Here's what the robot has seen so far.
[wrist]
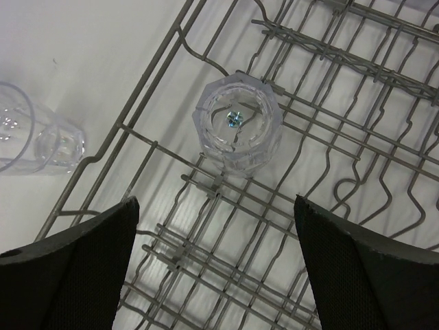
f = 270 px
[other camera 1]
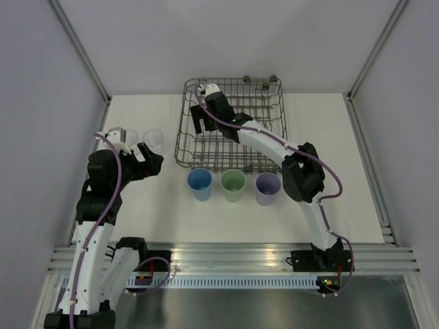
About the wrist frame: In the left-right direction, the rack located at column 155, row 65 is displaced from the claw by 2.0in to the left.
